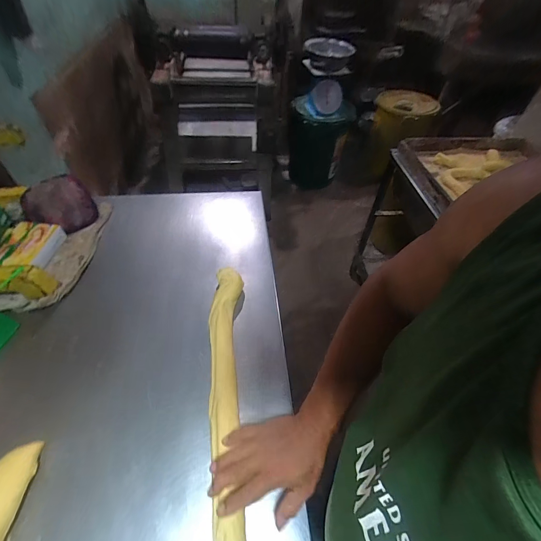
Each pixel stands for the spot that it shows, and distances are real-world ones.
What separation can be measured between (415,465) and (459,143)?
130.2cm

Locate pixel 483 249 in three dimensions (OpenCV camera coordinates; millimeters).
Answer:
(156, -15, 223)

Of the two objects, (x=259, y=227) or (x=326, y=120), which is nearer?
(x=259, y=227)

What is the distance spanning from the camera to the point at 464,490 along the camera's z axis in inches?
7.42

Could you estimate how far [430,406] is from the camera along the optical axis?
0.220 meters

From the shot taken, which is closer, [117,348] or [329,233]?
[117,348]

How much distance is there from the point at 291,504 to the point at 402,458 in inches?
9.27

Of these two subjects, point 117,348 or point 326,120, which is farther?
point 326,120

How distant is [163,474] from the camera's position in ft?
1.560

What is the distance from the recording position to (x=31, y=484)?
17.69 inches

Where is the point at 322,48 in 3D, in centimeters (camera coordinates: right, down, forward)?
(28.5, -120.6, 164.8)

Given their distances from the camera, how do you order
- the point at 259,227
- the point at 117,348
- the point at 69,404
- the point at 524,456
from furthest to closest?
the point at 259,227 → the point at 117,348 → the point at 69,404 → the point at 524,456

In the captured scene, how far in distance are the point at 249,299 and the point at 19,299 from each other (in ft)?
1.621

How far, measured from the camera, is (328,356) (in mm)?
458

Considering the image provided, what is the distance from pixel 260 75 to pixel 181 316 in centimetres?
142.6

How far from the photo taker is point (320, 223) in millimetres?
2133

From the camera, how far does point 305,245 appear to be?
1956mm

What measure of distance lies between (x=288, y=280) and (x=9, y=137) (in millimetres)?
1347

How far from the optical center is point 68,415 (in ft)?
1.762

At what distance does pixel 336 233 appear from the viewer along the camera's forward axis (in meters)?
2.057

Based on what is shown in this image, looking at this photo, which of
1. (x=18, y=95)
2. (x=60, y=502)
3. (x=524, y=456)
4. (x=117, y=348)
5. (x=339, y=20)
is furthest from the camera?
(x=339, y=20)

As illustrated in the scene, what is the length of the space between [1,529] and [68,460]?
9.7 cm

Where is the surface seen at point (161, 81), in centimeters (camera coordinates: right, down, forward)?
(-53.7, -92.9, 149.7)
